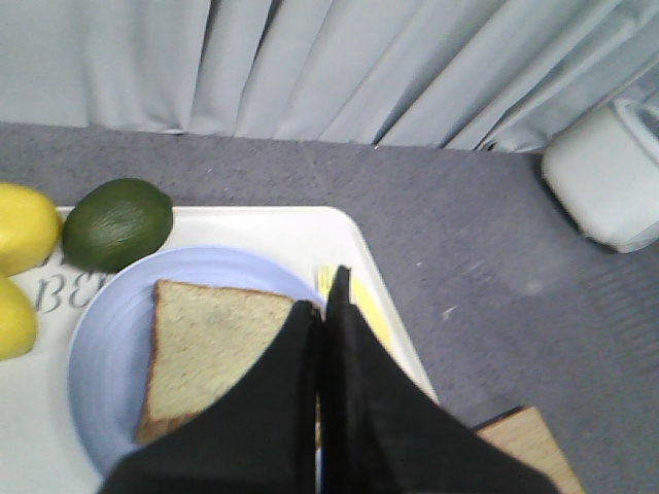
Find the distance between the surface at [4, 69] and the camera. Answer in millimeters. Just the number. 377
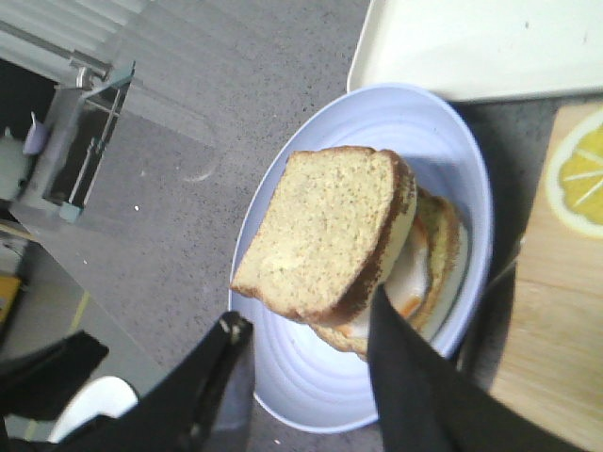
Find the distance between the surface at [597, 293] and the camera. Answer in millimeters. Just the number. 191
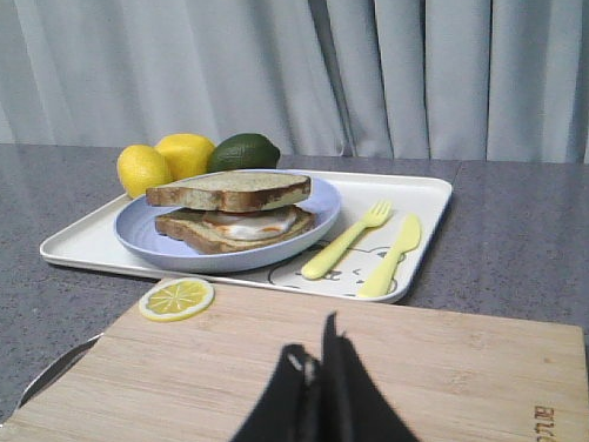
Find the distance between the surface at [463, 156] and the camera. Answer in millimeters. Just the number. 740
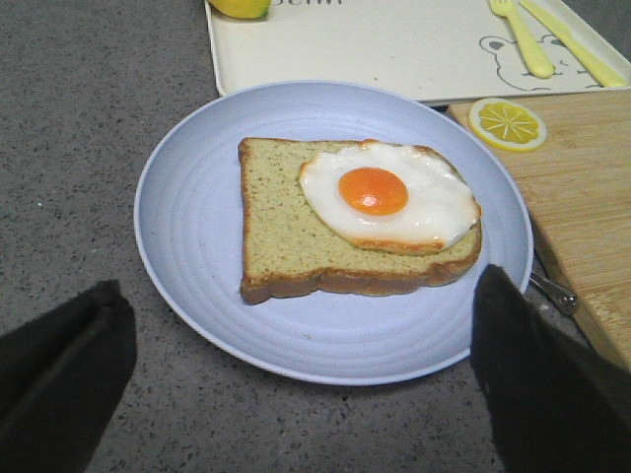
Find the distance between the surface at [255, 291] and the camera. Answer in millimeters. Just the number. 246
